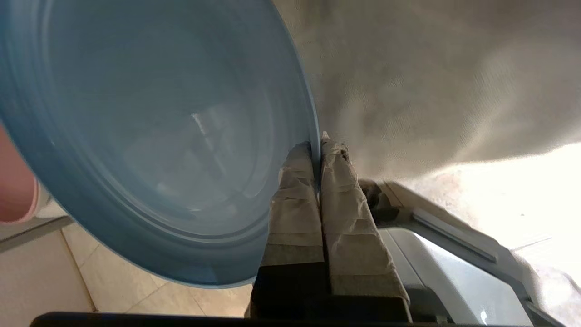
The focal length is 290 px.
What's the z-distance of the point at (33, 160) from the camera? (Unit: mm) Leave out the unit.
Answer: 183
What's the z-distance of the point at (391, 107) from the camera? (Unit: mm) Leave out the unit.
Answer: 145
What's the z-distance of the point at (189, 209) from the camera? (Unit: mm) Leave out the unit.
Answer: 196
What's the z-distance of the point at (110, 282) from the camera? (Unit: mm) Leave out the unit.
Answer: 1589
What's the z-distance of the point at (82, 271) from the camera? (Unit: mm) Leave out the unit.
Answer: 1722
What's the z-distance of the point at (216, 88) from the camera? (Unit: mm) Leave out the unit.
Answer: 156
